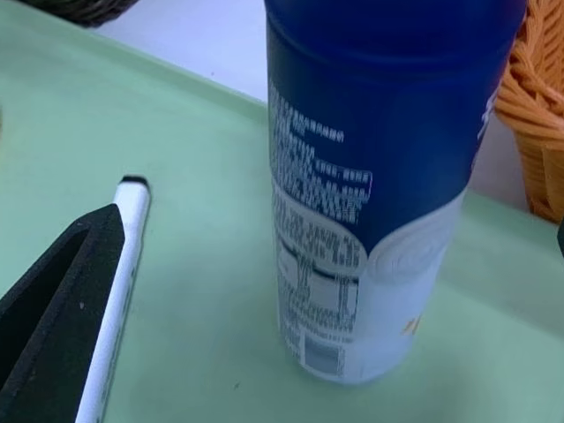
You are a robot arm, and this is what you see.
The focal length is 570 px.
[request] the bottle seen at x=373, y=146 further from lens than the spot at pixel x=499, y=291
[reply] no
[request] the spot at pixel x=343, y=30 further from lens than the spot at pixel x=170, y=124
[reply] no
[request] the spot at pixel x=355, y=321 further from lens than the spot at pixel x=305, y=101
[reply] yes
[request] the spot at pixel x=307, y=368 further from lens than the spot at pixel x=63, y=74
[reply] no
[request] I'd like to know the distance between the spot at pixel x=170, y=124 and the bottle seen at x=373, y=146.
[reply] The distance is about 204 millimeters.
[request] What's the distance between the spot at pixel x=343, y=30 and the spot at pixel x=63, y=74?
[reply] About 266 millimeters apart.
[request] Can you estimate how far the spot at pixel x=307, y=368 is from the spot at pixel x=499, y=291?
[reply] approx 89 millimeters
[request] Give the 3D distance separating the spot at pixel x=355, y=321 and the spot at pixel x=305, y=101.
[reply] I get 76 millimeters.
